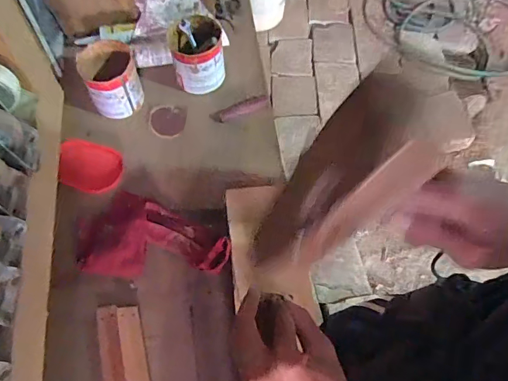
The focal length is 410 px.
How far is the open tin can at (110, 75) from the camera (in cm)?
82.1
